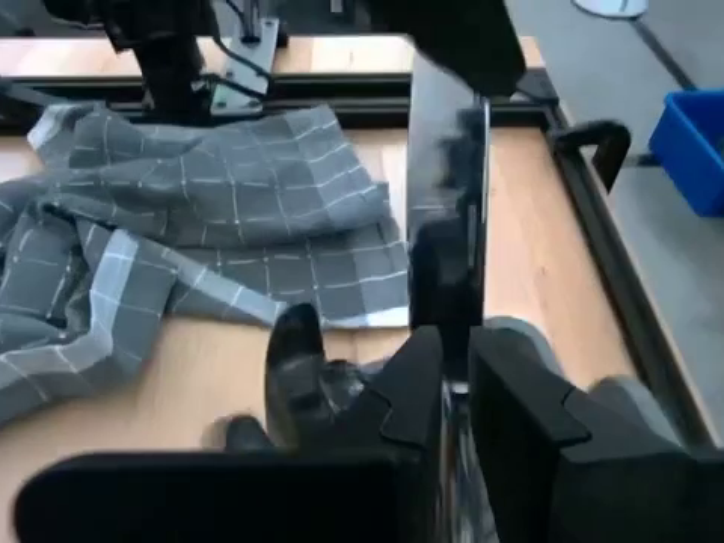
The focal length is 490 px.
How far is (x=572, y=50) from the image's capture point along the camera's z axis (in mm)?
2264

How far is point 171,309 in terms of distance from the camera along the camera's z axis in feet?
1.193

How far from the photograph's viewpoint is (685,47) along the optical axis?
226.3 cm

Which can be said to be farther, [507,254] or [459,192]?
[507,254]

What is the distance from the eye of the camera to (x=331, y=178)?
15.97 inches

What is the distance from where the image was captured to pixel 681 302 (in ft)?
4.441

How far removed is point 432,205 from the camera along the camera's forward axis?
0.113m

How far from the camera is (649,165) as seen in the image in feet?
5.653

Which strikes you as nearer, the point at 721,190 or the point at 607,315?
the point at 607,315

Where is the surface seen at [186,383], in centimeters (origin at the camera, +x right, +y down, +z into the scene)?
(-11.5, 7.4, 33.4)

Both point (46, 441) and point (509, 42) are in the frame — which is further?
point (46, 441)

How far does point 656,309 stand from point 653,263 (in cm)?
130.7

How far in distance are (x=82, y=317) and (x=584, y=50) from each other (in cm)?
255.2

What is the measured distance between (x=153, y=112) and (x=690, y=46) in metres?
2.730

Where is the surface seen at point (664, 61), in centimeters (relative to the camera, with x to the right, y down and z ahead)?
(144.3, -100.4, 219.6)

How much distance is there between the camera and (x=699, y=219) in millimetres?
1544

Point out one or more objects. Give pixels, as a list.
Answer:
- rounded spoon bowl (294, 350)

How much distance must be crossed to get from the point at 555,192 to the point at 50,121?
473 mm
